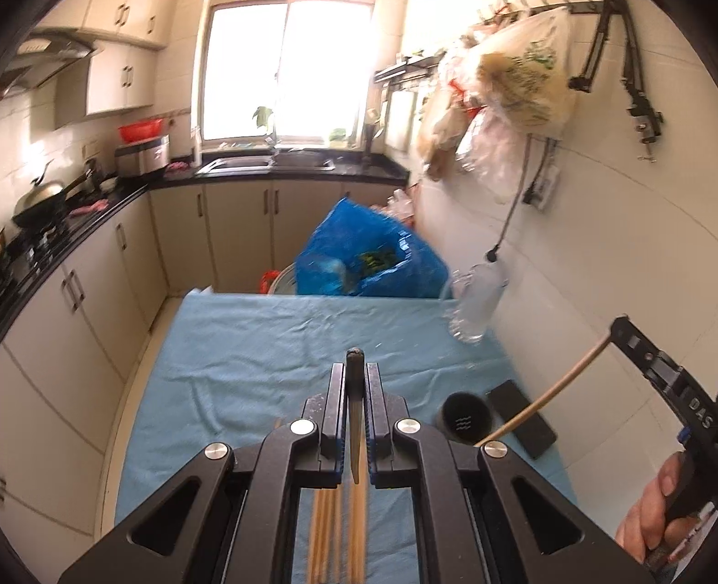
**Question:** How far is the spot at (235,136) located from the spot at (467,357)?
1) 3.3 meters
2) 2.0 meters
**Answer:** 2

**Question:** How far is the spot at (424,230) located from the spot at (355,491)?
1) 0.8 meters
2) 2.3 meters
3) 1.6 meters
4) 1.1 meters
**Answer:** 4

**Question:** How far is the spot at (270,242) located from the spot at (145,130)?
1) 0.6 meters
2) 1.2 meters
**Answer:** 2

**Question:** Estimate how far from the lens the spot at (424,230) is.
1) 1.2 meters
2) 0.6 meters
**Answer:** 1

**Question:** depth from camera for the spot at (467,357)
1) 0.3 meters
2) 0.2 meters
3) 0.5 meters
4) 0.8 meters
**Answer:** 3

**Question:** Need the closer of the spot at (145,130) and the spot at (235,136) to the camera.
1) the spot at (235,136)
2) the spot at (145,130)
**Answer:** 2

